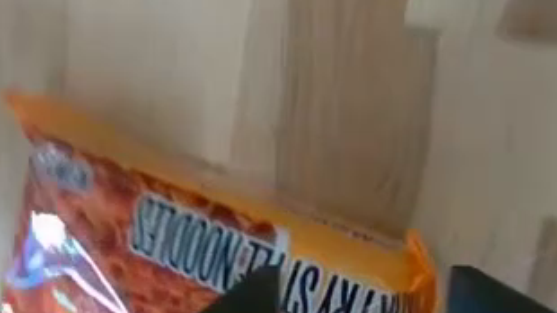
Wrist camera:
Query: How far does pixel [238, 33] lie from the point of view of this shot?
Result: 16.9 cm
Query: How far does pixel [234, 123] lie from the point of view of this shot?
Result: 17.2 cm
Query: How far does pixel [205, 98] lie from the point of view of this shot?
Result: 17.5 cm
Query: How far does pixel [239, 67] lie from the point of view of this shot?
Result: 17.0 cm
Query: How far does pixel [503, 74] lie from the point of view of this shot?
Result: 14.0 cm
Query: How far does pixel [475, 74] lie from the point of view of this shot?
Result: 14.3 cm
